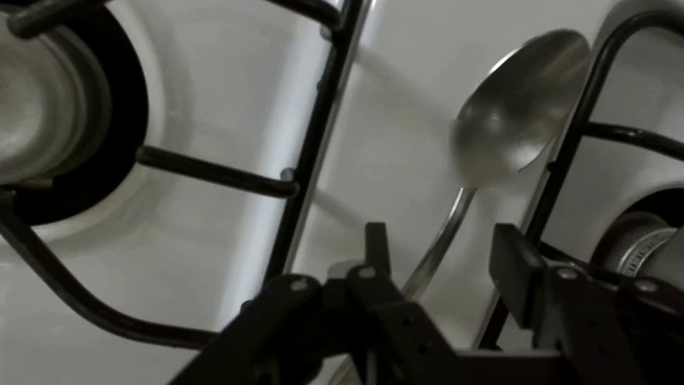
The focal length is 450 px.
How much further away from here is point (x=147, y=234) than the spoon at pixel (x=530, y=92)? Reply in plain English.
It's 0.027 m farther away.
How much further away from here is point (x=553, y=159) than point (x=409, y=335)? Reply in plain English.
It's 0.112 m farther away.
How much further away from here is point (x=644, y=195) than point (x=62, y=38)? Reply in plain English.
It's 0.064 m farther away.
